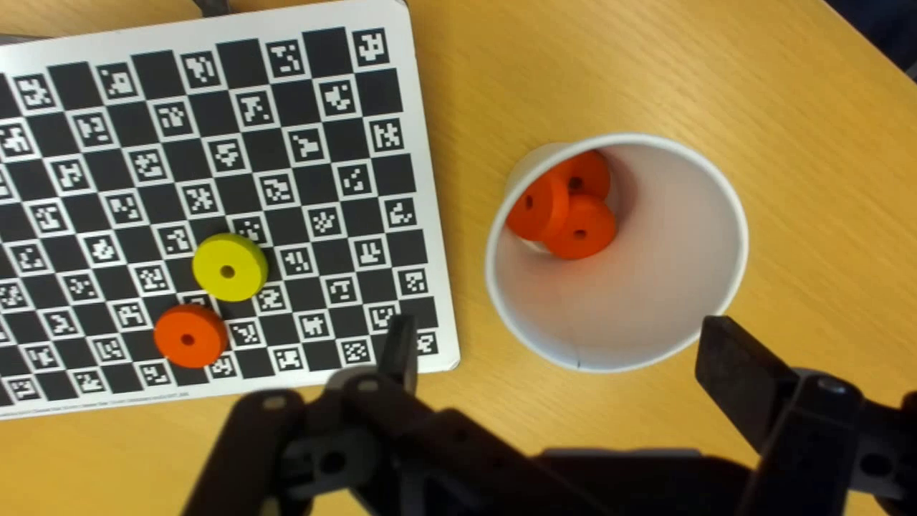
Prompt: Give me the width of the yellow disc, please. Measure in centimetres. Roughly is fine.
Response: 4 centimeters

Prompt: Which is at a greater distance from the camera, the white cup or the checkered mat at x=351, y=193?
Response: The checkered mat

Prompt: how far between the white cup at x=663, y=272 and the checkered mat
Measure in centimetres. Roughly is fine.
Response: 15 centimeters

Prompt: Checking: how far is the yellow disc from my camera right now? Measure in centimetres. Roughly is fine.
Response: 27 centimeters

